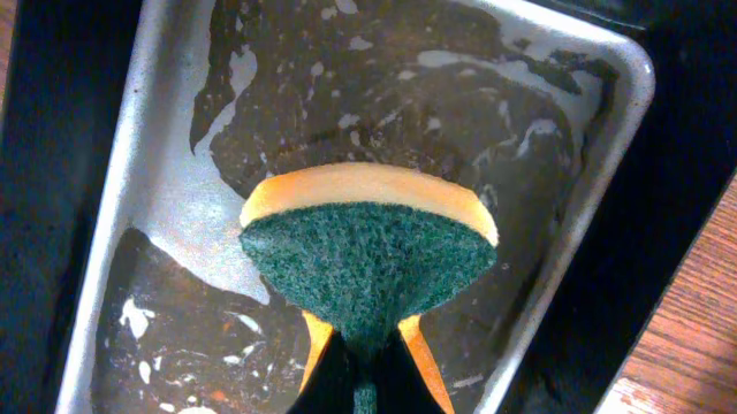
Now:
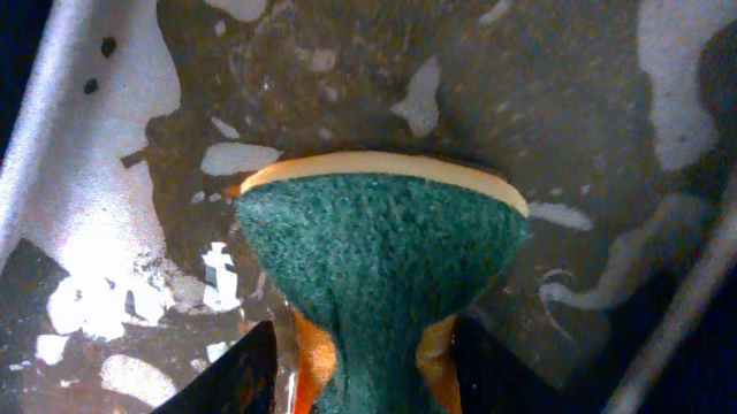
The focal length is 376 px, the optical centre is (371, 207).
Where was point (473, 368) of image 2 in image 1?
on the gripper
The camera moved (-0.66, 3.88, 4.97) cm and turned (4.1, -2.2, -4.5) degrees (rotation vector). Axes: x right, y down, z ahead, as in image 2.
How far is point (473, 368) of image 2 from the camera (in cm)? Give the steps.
Match in image 1: it moves with the camera, so can't triangulate
Depth by eye ≈ 7.9 cm
